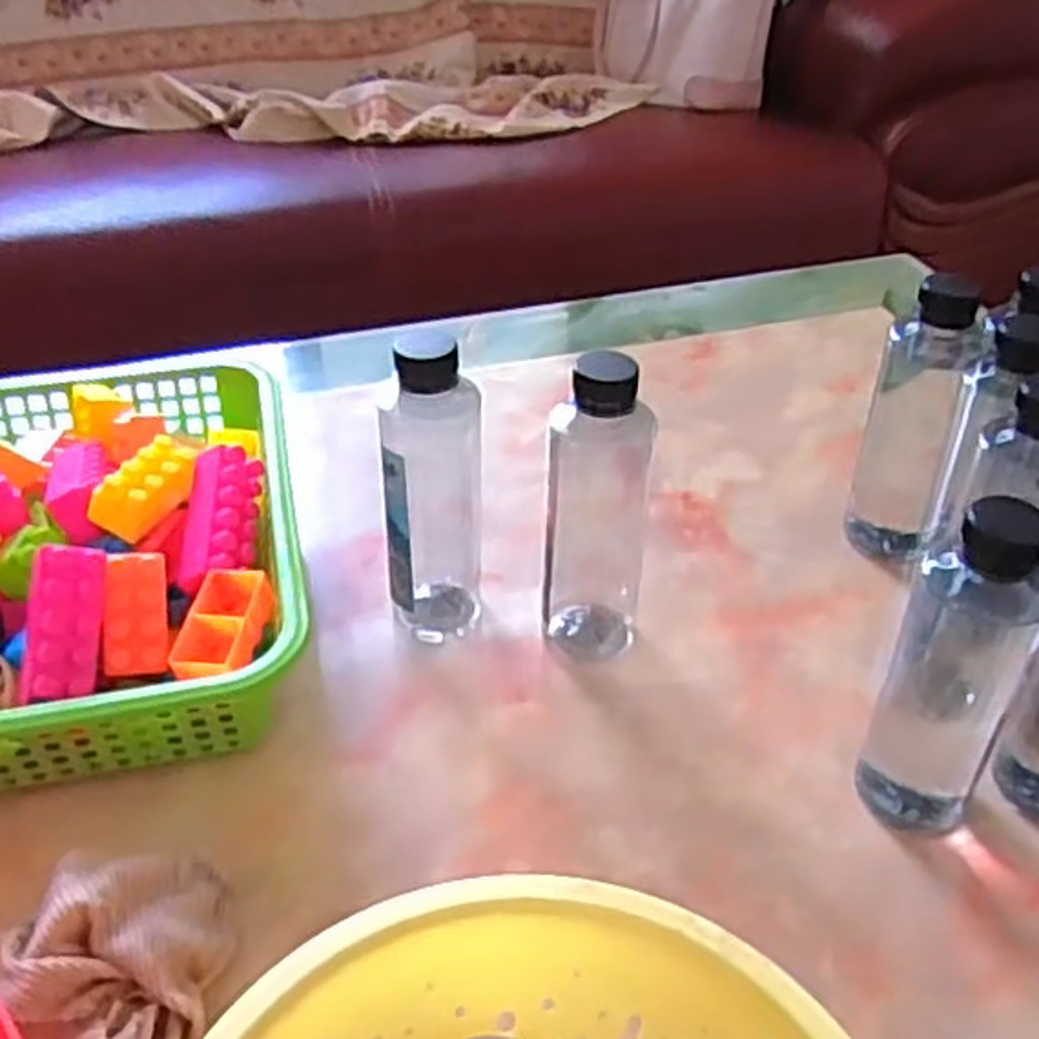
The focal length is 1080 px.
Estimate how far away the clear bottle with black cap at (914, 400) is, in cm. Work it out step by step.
Edges: (961, 276), (867, 557)
True size ~ 17.1 cm
Size in pixels = sqrt((961 - 867)**2 + (557 - 276)**2) = 296 px
Distance = focal length * true size / size in pixels = 1080 * 17.1 / 296 = 62.4 cm
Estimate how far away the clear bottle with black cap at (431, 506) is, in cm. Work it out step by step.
Edges: (431, 329), (429, 642)
True size ~ 16.8 cm
Size in pixels = sqrt((431 - 429)**2 + (642 - 329)**2) = 313 px
Distance = focal length * true size / size in pixels = 1080 * 16.8 / 313 = 58.0 cm
